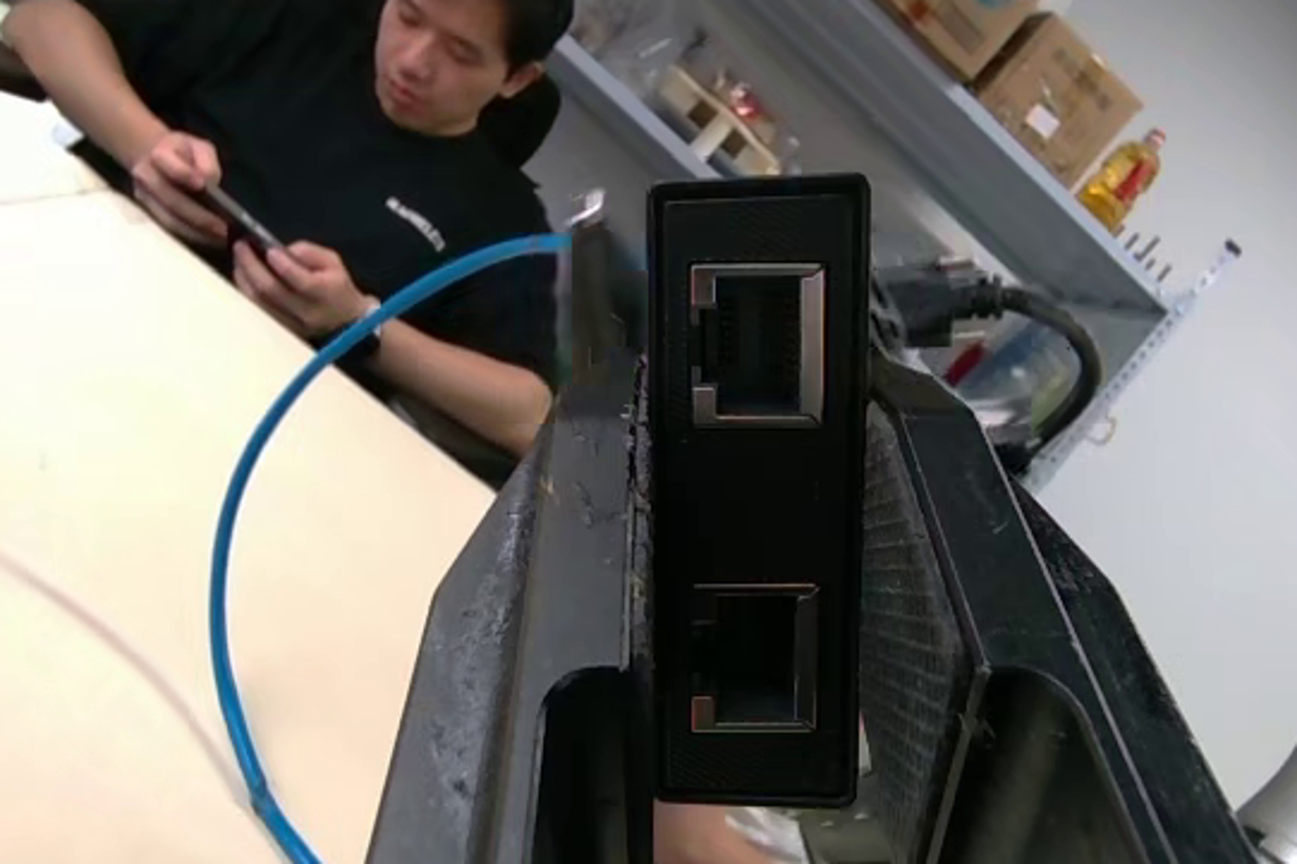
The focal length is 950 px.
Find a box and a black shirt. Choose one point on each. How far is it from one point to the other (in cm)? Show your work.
Box: pixel (754, 477), depth ≈ 8.7 cm
Black shirt: pixel (338, 163), depth ≈ 98.3 cm
Offset in the image plane ≈ 37.1 cm
Depth offset = 98.3 - 8.7 = 89.6 cm
Total distance = √(offset in the image plane² + depth offset²) = √(37.1² + 89.6²) = 97.0 cm
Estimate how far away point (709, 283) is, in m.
0.087
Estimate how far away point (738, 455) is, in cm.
8.7
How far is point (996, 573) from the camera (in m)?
0.064
